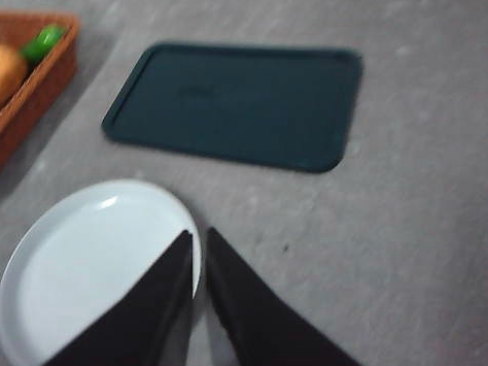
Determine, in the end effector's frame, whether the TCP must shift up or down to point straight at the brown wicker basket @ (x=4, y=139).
down
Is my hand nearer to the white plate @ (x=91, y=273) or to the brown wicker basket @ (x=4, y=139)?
white plate
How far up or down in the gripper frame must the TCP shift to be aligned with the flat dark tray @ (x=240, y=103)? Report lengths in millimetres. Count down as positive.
80
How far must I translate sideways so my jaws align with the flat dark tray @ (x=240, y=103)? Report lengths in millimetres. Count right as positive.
47
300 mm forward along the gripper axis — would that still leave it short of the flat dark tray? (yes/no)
yes
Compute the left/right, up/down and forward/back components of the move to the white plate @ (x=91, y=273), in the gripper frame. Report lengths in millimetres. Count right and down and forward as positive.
[-95, 197, 239]
